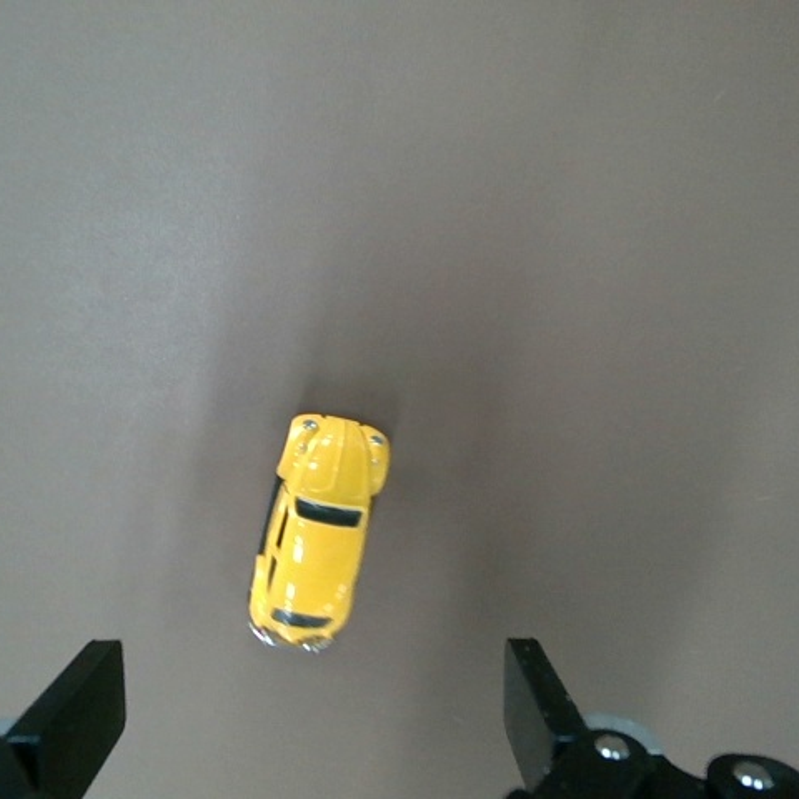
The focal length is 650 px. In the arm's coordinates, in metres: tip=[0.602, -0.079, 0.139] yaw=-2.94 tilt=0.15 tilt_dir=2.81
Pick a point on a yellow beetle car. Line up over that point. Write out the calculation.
Yellow beetle car: pixel (335, 458)
Going straight down, the gripper lands at: (297, 508)
Offset right in the image ≈ 0.017 m
Offset up in the image ≈ 0.019 m
Image right, in the arm's axes = (cos(yaw), sin(yaw)) = (cos(-2.94), sin(-2.94)) = (-0.980, -0.200)
Image up, in the arm's axes = (-sin(yaw), cos(yaw)) = (0.200, -0.980)
Move = offset right · image right + offset up · image up = 0.017 · (-0.980, -0.200) + 0.019 · (0.200, -0.980) = (-0.013, -0.022) m
Goal = tip + move = (0.602, -0.079) + (-0.013, -0.022) = (0.589, -0.101) m
Distance to move = √((-0.013)² + (-0.022)²) = 0.026 m
Lined up before the move (within 0.02 m)? 0.026 ≥ 0.02, so no
